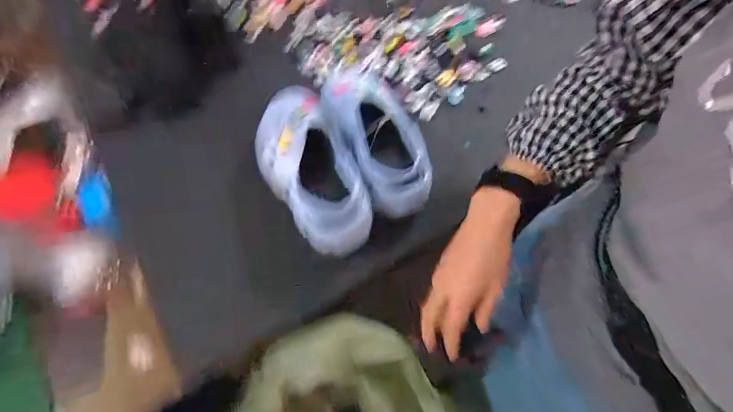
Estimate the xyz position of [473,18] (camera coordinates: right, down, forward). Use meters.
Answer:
(0.221, -0.385, 0.803)

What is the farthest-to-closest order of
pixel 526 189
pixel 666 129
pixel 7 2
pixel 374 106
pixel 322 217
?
pixel 7 2
pixel 374 106
pixel 322 217
pixel 526 189
pixel 666 129

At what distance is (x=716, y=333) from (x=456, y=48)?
633 millimetres

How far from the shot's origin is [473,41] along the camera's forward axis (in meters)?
0.766

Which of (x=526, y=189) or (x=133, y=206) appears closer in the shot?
(x=526, y=189)

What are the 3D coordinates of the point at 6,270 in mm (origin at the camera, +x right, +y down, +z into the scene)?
(-548, 99, 594)

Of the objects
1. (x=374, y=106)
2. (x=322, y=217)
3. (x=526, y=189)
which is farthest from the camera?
(x=374, y=106)

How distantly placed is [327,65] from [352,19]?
0.143 m

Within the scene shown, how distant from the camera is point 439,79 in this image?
692 millimetres

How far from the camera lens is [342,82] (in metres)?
0.599

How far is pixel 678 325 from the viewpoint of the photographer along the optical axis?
0.863 ft

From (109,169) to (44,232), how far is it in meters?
0.182

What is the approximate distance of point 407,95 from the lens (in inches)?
27.01

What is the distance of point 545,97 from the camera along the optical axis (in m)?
0.381

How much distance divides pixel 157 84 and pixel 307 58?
0.470m

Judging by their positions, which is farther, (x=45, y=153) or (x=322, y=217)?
(x=45, y=153)

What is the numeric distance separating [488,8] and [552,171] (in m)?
0.591

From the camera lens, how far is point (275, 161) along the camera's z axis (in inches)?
21.27

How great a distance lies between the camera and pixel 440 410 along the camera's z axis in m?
0.525

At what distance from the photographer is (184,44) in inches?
34.19

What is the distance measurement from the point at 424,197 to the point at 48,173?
64.7 centimetres

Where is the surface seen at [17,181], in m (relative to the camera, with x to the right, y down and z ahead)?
(-0.560, -0.039, 0.627)

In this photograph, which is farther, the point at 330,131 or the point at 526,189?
the point at 330,131
